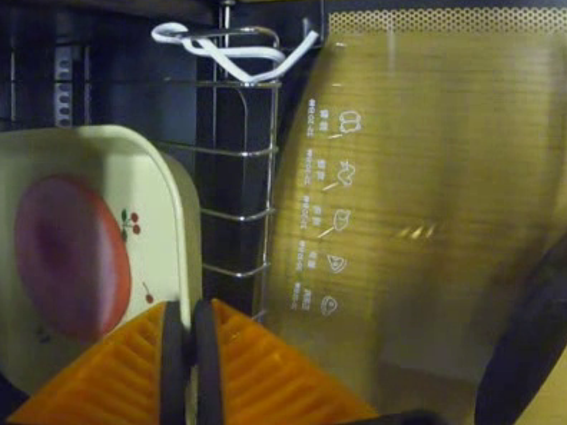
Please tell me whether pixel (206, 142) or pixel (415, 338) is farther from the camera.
pixel (415, 338)
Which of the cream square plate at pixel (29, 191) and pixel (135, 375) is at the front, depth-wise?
pixel (135, 375)
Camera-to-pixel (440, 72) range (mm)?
178
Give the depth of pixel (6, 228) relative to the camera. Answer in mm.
195
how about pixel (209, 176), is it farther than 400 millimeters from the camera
no
